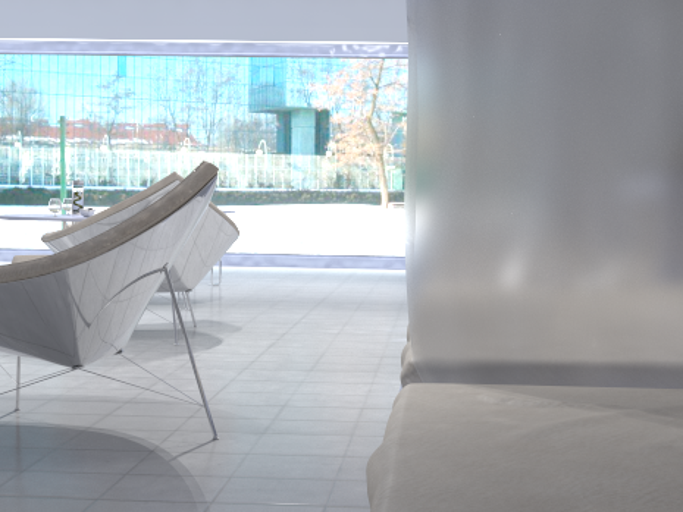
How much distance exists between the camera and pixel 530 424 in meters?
1.55

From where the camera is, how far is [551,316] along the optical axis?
6.69 feet

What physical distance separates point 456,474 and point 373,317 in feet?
19.1

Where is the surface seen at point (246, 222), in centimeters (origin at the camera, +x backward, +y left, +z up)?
(-1340, 98, 34)

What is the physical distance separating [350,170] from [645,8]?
11.3 metres

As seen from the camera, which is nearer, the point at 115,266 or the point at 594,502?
the point at 594,502

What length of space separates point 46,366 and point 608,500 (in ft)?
13.3

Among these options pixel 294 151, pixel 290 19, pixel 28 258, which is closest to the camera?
pixel 28 258

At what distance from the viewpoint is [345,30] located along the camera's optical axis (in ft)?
37.6

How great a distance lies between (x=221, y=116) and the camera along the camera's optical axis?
13.4 metres

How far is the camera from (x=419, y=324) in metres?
2.04

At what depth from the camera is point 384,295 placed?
8.66 m

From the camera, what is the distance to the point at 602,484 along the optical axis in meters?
1.24

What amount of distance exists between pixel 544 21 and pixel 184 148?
11550mm

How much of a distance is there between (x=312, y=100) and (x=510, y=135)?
11.3 m

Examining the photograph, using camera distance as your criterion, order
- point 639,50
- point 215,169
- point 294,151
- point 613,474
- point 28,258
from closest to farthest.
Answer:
point 613,474 < point 639,50 < point 215,169 < point 28,258 < point 294,151

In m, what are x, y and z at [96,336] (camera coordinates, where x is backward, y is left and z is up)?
(-3.41, 0.64, -0.21)

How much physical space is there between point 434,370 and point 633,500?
0.85 meters

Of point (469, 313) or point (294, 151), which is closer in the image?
point (469, 313)

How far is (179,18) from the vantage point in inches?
455

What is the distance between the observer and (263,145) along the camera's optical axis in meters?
13.3

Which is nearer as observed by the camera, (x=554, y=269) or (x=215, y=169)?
(x=554, y=269)

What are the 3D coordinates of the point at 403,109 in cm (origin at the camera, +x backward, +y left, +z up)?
(-1321, -63, 149)
